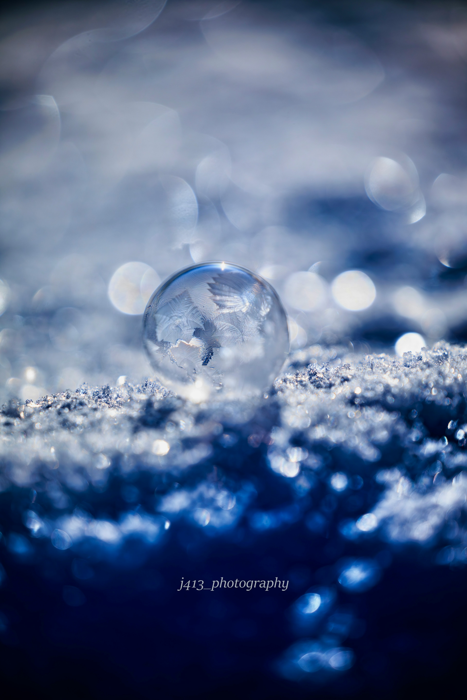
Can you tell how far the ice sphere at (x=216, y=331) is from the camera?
Somewhere near 12.6 centimeters.

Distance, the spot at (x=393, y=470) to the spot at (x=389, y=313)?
~7.2 centimeters

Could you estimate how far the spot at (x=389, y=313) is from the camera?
Somewhere near 18.3 centimeters.

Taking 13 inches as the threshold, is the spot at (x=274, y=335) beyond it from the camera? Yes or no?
No

